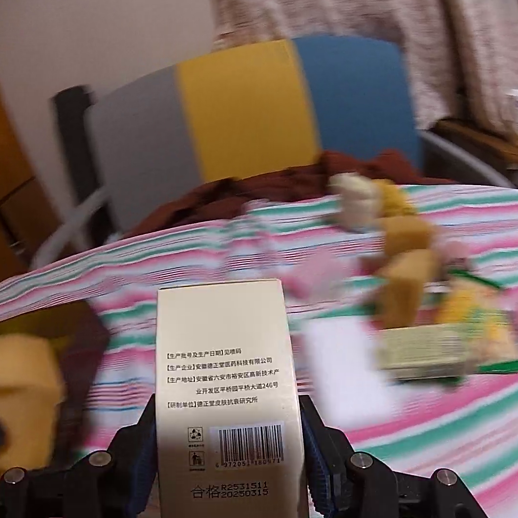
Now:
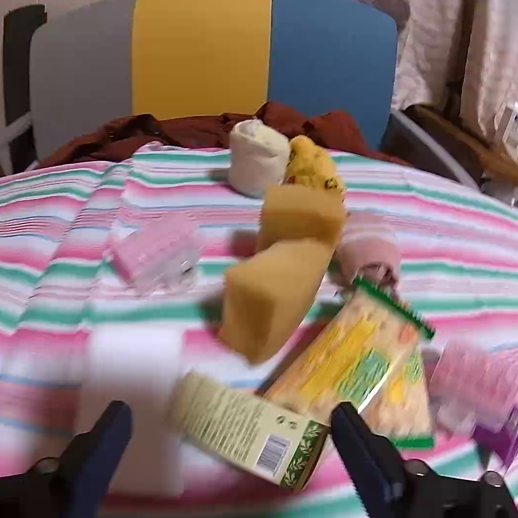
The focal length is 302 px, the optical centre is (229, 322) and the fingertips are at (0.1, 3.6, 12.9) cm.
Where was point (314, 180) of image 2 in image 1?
[399, 211]
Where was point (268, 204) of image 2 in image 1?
[388, 230]
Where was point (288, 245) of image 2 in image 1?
[408, 254]
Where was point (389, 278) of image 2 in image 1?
[466, 269]
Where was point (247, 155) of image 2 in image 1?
[351, 200]
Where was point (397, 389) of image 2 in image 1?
[493, 333]
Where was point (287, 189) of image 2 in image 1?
[391, 219]
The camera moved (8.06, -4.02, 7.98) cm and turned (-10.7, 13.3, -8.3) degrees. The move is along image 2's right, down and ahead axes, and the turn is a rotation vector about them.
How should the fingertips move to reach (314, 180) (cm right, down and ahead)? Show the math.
In image 1: (399, 211)
Lens distortion: too large to triangulate
Depth by eye ≈ 24.6 cm
Right of the camera ≈ 7.8 cm
Down from the camera ≈ -13.0 cm
From the fingertips = (right, down, depth) - fingertips = (7.8, -13.0, 24.6) - (0.1, 3.6, 12.9) = (7.7, -16.6, 11.7) cm
Between the fingers? no
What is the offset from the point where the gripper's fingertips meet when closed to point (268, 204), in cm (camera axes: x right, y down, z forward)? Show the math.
In image 1: (388, 230)
Lens distortion: too large to triangulate
Depth by eye ≈ 18.4 cm
Right of the camera ≈ 2.5 cm
Down from the camera ≈ -7.7 cm
From the fingertips = (right, down, depth) - fingertips = (2.5, -7.7, 18.4) - (0.1, 3.6, 12.9) = (2.4, -11.3, 5.5) cm
Between the fingers? no
